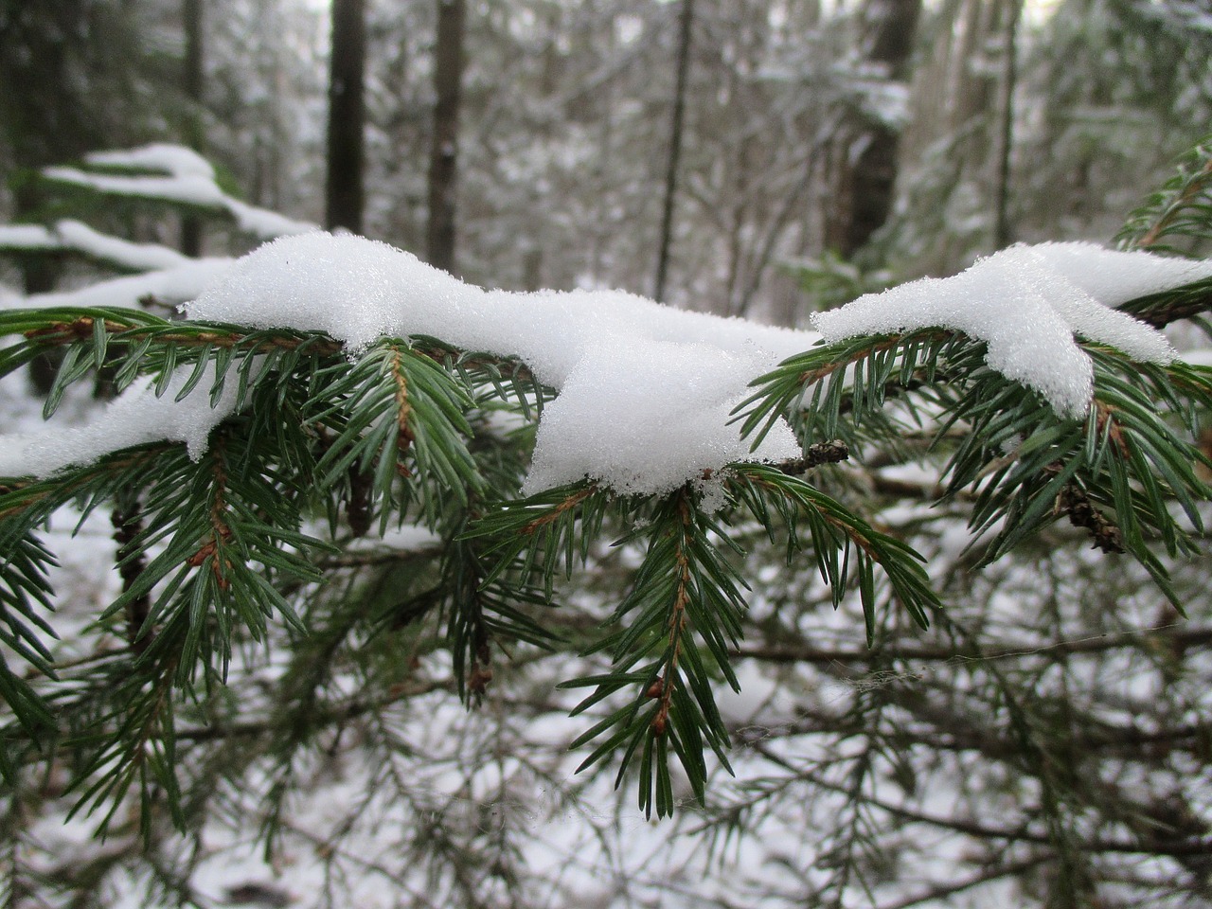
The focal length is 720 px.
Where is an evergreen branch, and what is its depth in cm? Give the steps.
Position in the image: (678, 663)
Edge pixels: (644, 810), (695, 496)
Apparent span = sqrt((695 - 644)^2 + (810 - 496)^2) = 318 px
Real span ≈ 8.0 cm
Depth = focal length * real span / apparent span = 720 * 8.0 / 318 = 18.1 cm
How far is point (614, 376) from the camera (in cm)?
20.9
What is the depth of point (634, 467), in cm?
19.8
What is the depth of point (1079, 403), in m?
0.16
